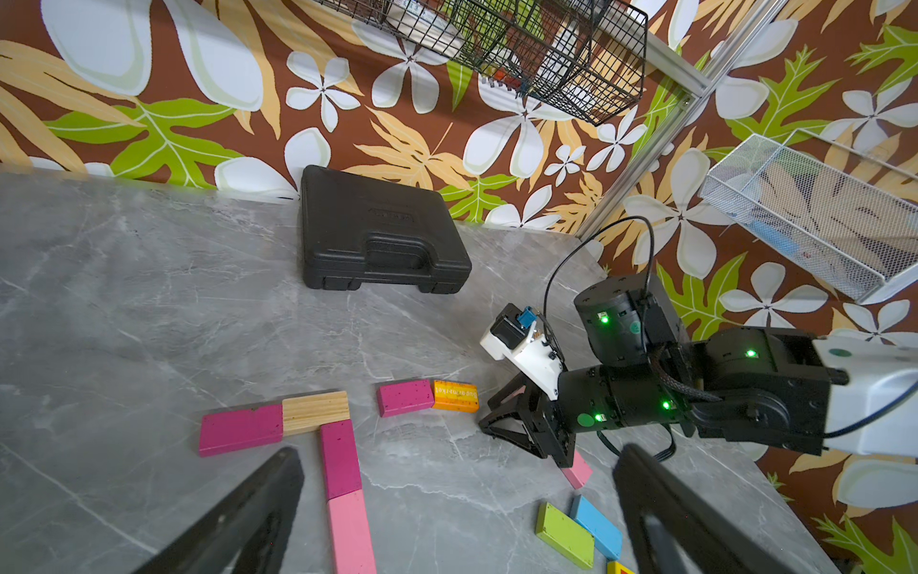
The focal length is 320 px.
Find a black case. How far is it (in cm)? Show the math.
Pixel: (378, 233)
Edges: (299, 227), (458, 233)
Size in the image = √((458 - 299)² + (233 - 227)²) = 159 px
True size ≈ 23.0 cm
Distance from the camera = focal length × true size / size in the image = 320 × 23.0 / 159 = 46.3 cm
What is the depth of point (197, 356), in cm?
31.3
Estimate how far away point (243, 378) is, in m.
0.317
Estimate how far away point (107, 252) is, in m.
0.340
